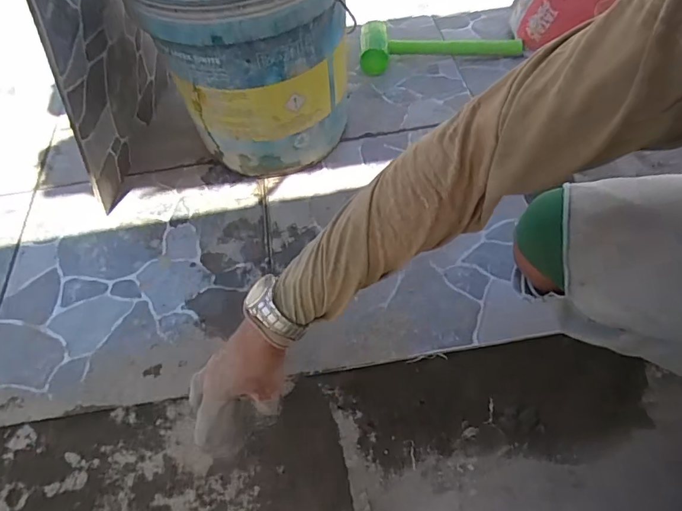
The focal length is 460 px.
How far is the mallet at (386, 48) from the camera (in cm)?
91.2
